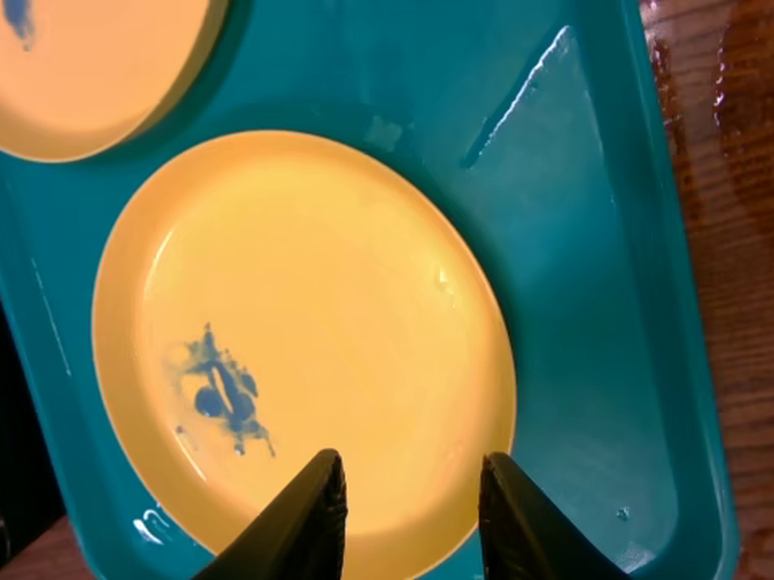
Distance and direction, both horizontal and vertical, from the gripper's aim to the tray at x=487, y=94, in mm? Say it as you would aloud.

right twenty-six millimetres, then up fifty-seven millimetres

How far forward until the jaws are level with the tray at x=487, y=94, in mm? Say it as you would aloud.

one hundred eighteen millimetres

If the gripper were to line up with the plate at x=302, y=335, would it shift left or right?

left

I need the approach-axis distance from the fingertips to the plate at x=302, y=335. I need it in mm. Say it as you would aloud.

one hundred seventeen millimetres

